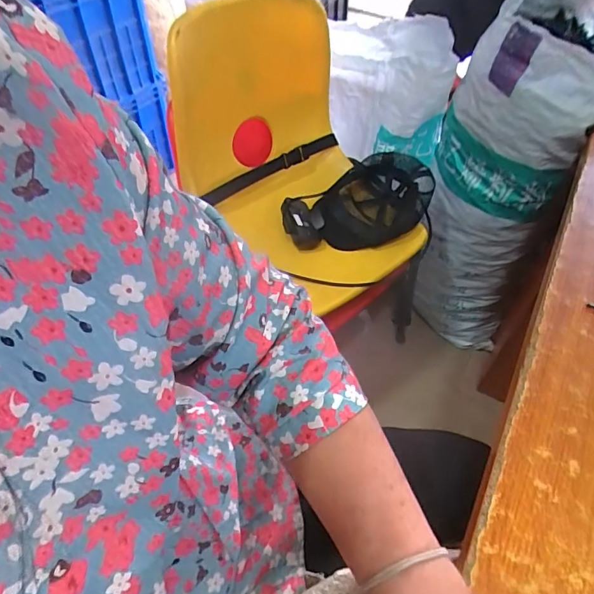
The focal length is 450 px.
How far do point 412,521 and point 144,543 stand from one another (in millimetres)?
150

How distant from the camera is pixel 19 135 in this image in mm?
142

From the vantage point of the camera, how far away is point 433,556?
0.825ft

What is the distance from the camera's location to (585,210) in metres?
0.558

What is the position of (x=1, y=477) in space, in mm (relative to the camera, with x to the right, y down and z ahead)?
(-108, 66, 167)

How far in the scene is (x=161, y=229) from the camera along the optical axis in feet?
0.692

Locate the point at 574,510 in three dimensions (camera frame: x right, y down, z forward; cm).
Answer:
(20.4, 15.7, 31.9)

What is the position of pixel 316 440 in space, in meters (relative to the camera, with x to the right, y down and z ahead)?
(0.013, 0.091, 0.280)

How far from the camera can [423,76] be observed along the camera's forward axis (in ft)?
2.684

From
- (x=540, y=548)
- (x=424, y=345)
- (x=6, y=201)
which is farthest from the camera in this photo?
(x=424, y=345)

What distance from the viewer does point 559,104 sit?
68.2cm

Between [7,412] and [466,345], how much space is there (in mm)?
1120

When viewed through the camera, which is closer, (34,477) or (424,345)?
(34,477)

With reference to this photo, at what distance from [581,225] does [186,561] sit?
21.84 inches

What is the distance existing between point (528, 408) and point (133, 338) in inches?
13.20

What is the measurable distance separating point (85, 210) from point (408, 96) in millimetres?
860

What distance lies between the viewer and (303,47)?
0.733 metres

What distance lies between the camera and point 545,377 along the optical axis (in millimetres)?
393

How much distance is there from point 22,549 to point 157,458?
58 mm

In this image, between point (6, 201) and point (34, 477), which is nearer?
point (6, 201)

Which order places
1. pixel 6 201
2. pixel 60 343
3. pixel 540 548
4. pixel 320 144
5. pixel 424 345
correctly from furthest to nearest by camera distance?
pixel 424 345 > pixel 320 144 > pixel 540 548 > pixel 60 343 > pixel 6 201

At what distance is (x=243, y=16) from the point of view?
2.278ft

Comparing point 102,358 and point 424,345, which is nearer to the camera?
point 102,358
